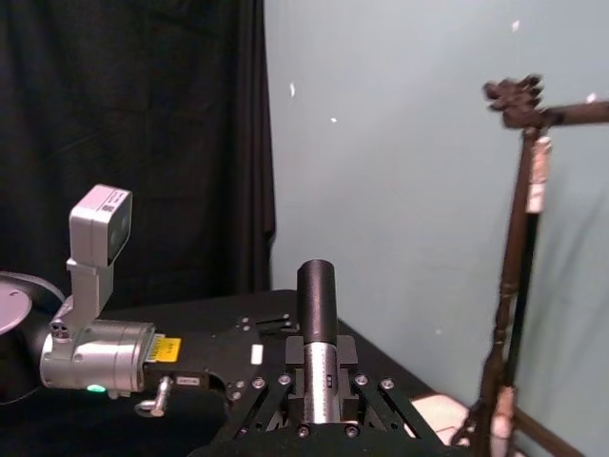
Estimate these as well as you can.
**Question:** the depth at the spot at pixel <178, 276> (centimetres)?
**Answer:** That's 92 cm.

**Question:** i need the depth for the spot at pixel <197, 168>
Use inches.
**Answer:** I'd estimate 35 in.

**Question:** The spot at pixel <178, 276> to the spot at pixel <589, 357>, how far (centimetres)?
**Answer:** Straight line: 82 cm.

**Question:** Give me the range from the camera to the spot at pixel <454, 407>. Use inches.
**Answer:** About 18 in.

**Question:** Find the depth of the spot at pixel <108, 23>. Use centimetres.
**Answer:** About 74 cm from the camera.

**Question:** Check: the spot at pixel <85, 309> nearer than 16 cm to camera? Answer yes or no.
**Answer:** No

